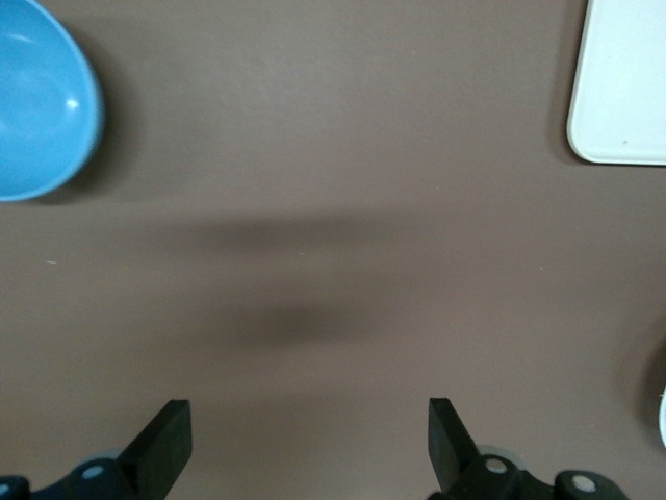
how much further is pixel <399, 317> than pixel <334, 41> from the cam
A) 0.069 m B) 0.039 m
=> A
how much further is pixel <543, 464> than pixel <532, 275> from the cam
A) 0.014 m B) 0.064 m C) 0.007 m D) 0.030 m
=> B
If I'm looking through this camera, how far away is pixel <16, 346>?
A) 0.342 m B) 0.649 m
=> A
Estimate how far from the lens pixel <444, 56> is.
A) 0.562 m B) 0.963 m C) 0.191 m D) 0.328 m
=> D
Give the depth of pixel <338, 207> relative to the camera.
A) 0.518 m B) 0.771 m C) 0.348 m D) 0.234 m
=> C
